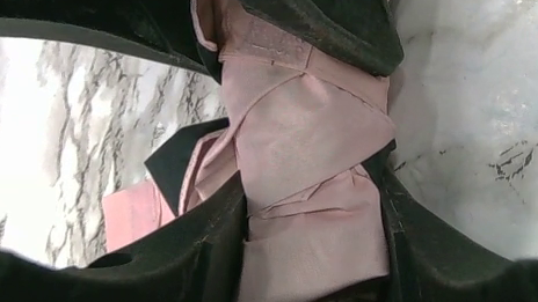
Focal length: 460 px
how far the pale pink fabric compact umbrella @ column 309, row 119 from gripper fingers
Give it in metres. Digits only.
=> 0.042
